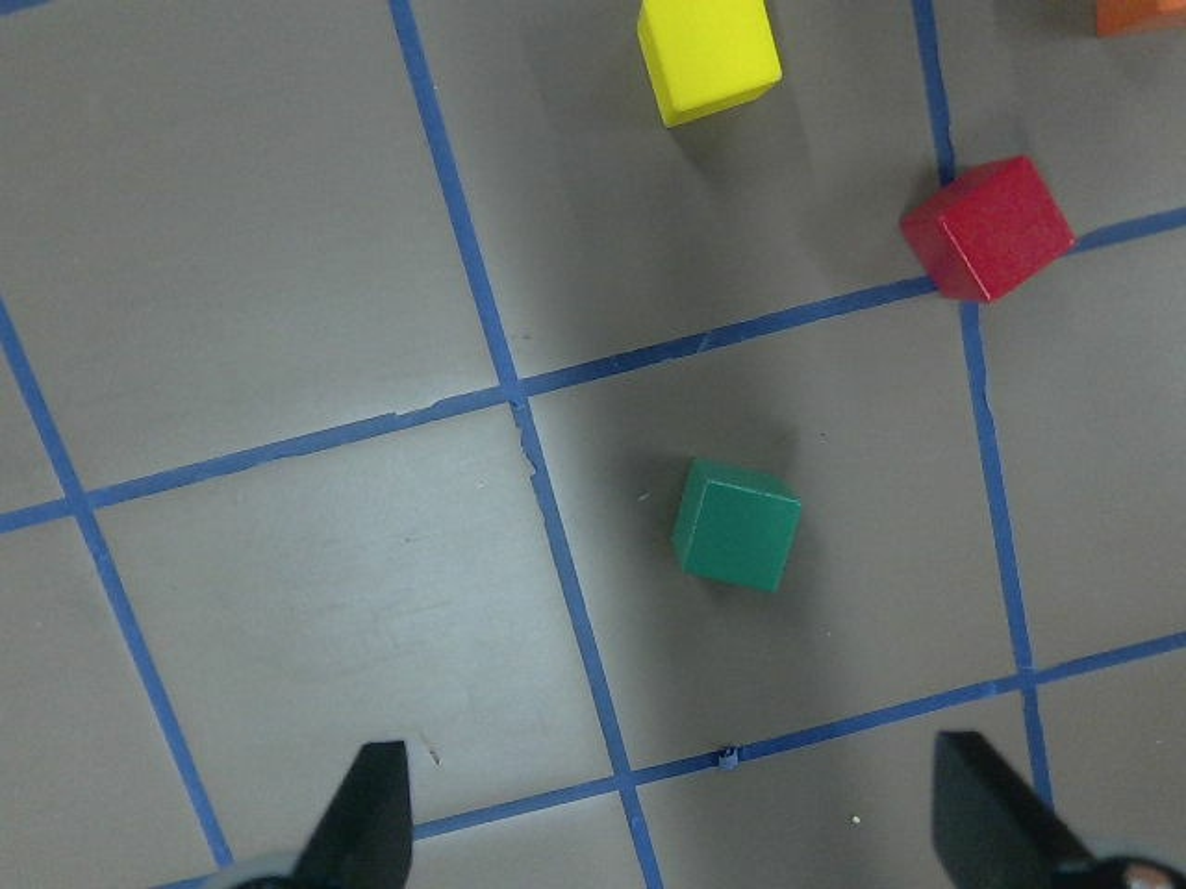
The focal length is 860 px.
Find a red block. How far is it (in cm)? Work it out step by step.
Pixel: (994, 226)
Opposite edges: (956, 182), (1022, 280)
Size in the image = sqrt((1022 - 956)^2 + (280 - 182)^2) = 118 px
Real size: about 5.7 cm
Distance from the camera = focal length * real size / size in the image = 860 * 5.7 / 118 = 41.5 cm
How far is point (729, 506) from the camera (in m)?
0.416
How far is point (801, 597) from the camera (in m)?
0.481
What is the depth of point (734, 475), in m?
0.440
